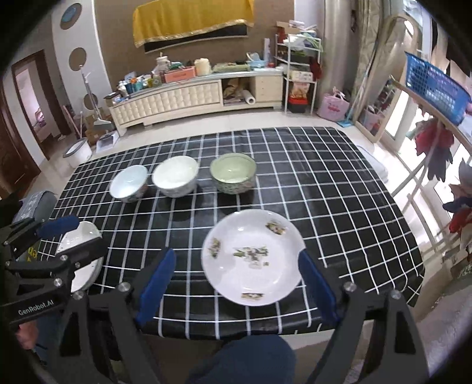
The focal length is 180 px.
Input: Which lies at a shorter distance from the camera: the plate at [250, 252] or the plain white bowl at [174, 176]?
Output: The plate.
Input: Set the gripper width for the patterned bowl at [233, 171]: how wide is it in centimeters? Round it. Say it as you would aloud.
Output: Ten centimetres.
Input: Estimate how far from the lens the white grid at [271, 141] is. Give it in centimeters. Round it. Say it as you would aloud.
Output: Fifty-four centimetres.
